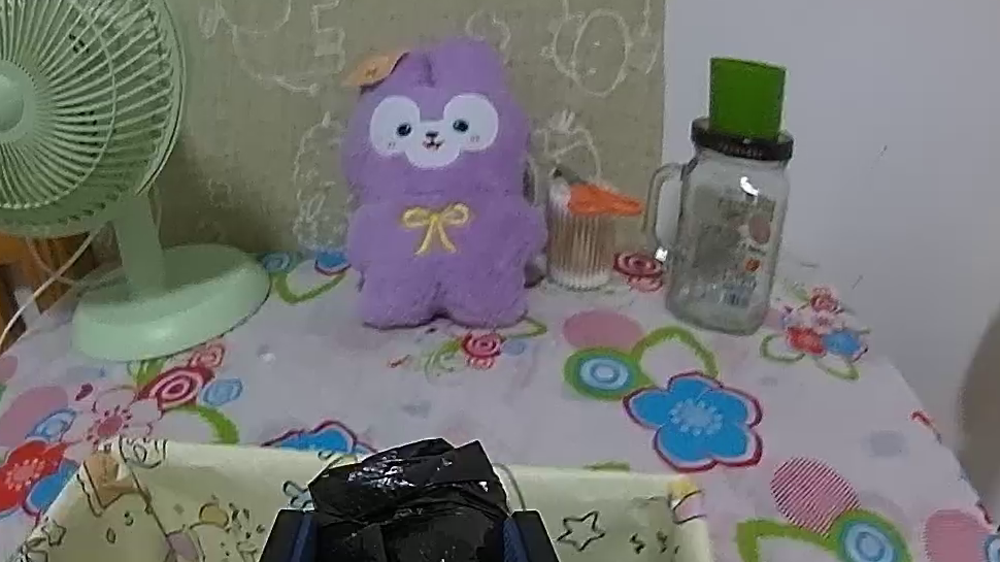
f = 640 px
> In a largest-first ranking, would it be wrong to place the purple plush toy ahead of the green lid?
no
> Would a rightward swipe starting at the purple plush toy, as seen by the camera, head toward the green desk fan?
no
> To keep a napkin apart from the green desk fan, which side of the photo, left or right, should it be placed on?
right
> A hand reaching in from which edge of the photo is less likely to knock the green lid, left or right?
left
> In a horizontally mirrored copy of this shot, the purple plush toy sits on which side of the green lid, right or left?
right
